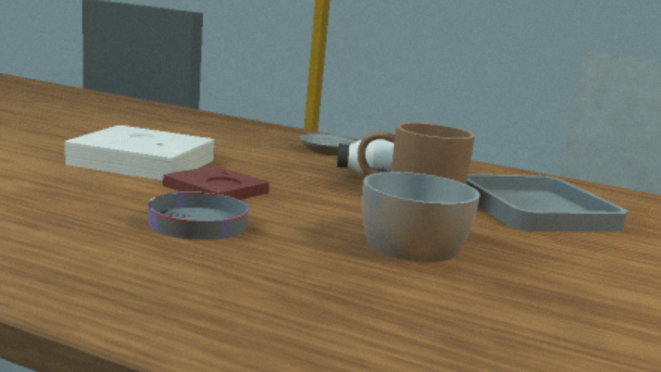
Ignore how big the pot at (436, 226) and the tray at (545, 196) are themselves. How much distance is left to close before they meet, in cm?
9.7
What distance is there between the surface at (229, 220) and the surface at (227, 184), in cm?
14.8
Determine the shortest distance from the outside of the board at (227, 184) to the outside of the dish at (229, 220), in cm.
2.3
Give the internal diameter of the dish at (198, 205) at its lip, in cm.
8.8
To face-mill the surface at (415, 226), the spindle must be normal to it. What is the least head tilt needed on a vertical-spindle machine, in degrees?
83
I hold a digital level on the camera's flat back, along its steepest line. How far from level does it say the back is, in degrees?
75
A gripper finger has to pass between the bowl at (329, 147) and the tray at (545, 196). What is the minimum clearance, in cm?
18.5
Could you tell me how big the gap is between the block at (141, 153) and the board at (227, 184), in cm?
0.7
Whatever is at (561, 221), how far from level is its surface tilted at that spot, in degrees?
89
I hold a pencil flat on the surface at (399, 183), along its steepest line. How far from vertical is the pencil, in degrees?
2
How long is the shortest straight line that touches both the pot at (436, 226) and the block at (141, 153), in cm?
24.2
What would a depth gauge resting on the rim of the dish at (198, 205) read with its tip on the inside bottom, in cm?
1.5
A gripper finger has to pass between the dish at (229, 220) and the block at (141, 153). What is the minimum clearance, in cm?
10.3
